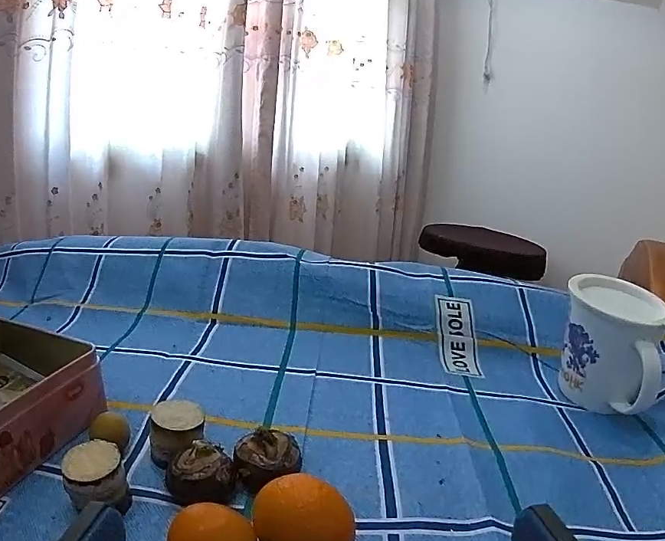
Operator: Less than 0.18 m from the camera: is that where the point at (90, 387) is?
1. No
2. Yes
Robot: 1. No
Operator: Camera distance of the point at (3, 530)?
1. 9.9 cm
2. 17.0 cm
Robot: 2. 17.0 cm
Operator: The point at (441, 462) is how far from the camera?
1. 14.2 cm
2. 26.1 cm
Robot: 2. 26.1 cm
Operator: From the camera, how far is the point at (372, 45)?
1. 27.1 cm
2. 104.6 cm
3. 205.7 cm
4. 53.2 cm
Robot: 3. 205.7 cm
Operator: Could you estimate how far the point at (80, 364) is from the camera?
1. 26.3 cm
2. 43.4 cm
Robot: 1. 26.3 cm
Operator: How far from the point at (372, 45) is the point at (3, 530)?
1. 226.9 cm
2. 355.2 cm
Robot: 1. 226.9 cm
